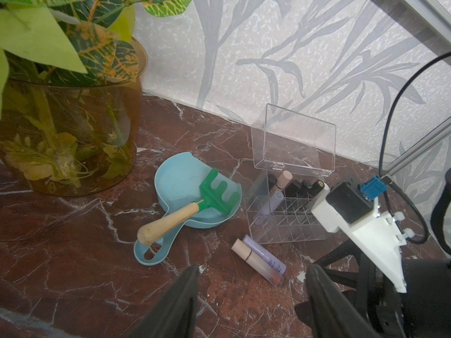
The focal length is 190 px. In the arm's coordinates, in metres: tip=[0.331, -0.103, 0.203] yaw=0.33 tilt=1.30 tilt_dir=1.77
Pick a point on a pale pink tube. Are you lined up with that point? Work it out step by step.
Pale pink tube: pixel (244, 251)
Going straight down, the gripper lands at: (180, 332)
Gap right in the image ≈ 0.069 m
Gap up in the image ≈ 0.093 m
Image right, in the arm's axes = (cos(yaw), sin(yaw)) = (cos(0.33), sin(0.33)) = (0.946, 0.324)
Image up, in the arm's axes = (-sin(yaw), cos(yaw)) = (-0.324, 0.946)
Move = gap right · image right + gap up · image up = 0.069 · (0.946, 0.324) + 0.093 · (-0.324, 0.946) = (0.035, 0.110) m
Target = tip + move = (0.331, -0.103) + (0.035, 0.110) = (0.366, 0.007) m
Length of the move = √(0.035² + 0.110²) = 0.115 m
Lined up (within 0.02 m)? 0.115 ≥ 0.02, so no
